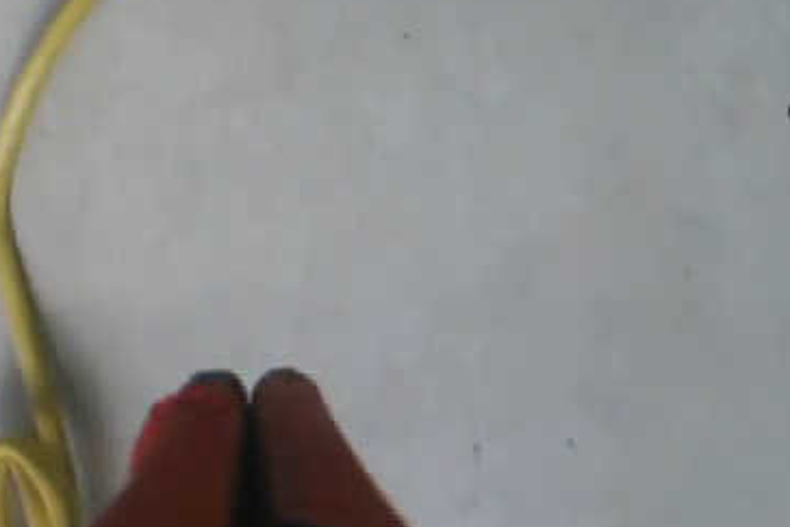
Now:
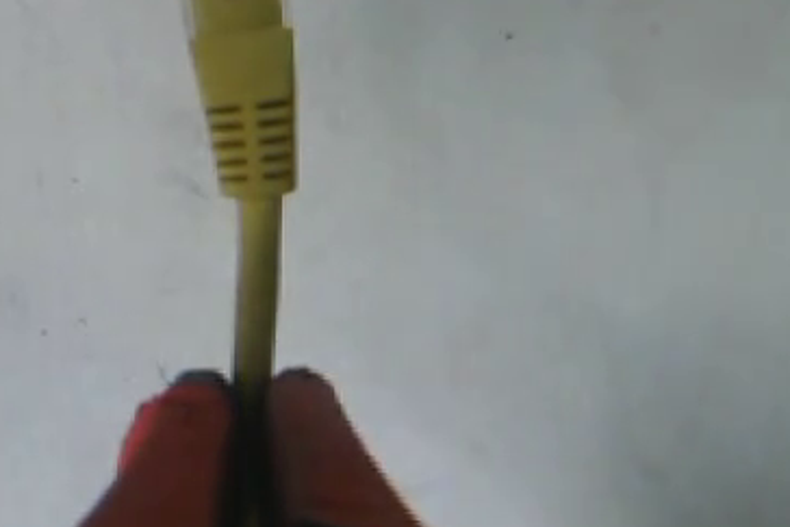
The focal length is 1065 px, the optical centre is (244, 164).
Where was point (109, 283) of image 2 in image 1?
out of view
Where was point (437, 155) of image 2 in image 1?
out of view
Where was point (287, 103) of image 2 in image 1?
moved
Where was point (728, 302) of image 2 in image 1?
out of view
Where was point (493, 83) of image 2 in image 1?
out of view
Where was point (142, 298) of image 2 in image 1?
out of view
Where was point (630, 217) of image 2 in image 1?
out of view
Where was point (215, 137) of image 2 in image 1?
moved
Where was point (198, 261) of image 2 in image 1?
out of view
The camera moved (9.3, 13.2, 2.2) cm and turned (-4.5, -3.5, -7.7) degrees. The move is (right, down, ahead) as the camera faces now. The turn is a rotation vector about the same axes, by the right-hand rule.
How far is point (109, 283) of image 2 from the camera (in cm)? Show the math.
Match in image 1: out of view, so can't triangulate
Estimated depth ≈ 20.7 cm
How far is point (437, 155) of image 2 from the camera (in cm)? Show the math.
Match in image 1: out of view, so can't triangulate
Estimated depth ≈ 19.3 cm
